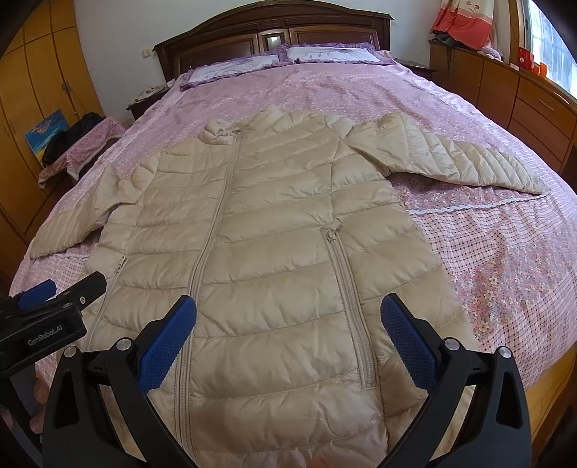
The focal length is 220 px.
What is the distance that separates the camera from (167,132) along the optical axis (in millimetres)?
565

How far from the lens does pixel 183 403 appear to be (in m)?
0.114

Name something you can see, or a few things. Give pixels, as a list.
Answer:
- matching low dresser (525,95)
- dark carved wooden headboard (274,29)
- pink-and-lilac quilt (488,252)

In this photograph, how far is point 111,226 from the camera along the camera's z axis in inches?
10.18

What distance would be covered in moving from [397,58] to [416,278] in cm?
227.1

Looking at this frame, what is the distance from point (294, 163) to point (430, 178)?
0.199 m

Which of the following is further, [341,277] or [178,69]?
[178,69]

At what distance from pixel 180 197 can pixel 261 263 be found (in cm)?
17.4

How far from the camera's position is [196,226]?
239 mm

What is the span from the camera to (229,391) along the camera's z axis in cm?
12.1

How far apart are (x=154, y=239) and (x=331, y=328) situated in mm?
219

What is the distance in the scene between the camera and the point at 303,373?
0.126 metres

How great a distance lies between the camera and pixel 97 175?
48.3 cm

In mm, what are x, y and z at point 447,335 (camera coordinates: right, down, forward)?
(113, 72, 117)

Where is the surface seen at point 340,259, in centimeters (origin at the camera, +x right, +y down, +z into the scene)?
(4.3, 2.1, 18.5)

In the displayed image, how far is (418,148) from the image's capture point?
0.264 meters

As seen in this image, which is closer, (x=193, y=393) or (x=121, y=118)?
(x=193, y=393)

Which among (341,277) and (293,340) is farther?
(341,277)
